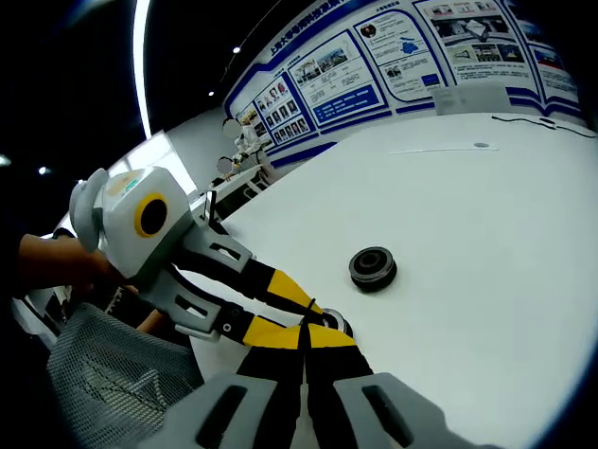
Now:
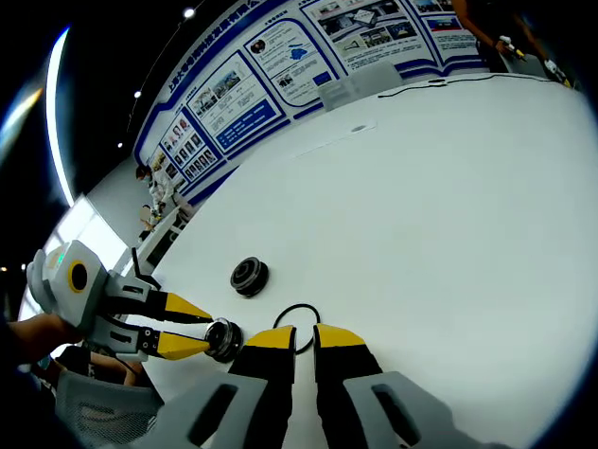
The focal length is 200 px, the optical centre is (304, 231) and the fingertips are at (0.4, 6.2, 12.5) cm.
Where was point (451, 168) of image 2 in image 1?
out of view
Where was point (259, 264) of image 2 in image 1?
[391, 260]
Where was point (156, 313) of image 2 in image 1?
[252, 290]
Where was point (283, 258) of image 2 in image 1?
[413, 260]
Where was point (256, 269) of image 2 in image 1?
[389, 265]
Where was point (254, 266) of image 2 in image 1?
[386, 261]
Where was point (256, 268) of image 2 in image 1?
[389, 264]
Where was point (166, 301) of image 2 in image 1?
[270, 280]
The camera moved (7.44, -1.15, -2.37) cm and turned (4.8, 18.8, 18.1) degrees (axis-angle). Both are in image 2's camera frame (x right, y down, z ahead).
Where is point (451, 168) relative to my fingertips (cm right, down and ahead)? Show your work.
In image 1: out of view, so can't triangulate
Depth by eye ≈ 17.0 cm
Right of the camera ≈ 16.3 cm
Down from the camera ≈ -7.0 cm
From the fingertips = (right, down, depth) - fingertips = (16.3, -7.0, 17.0) - (0.4, 6.2, 12.5) = (15.9, -13.2, 4.5) cm
If I closed now, would that point be between the fingertips? no
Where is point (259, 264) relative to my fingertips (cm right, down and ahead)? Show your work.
In image 1: (391, 260)
Lens distortion: too large to triangulate
Depth by eye ≈ 20.2 cm
Right of the camera ≈ -4.7 cm
Down from the camera ≈ 3.4 cm
From the fingertips = (right, down, depth) - fingertips = (-4.7, 3.4, 20.2) - (0.4, 6.2, 12.5) = (-5.1, -2.8, 7.7) cm
If I closed now, would that point be between the fingertips? no
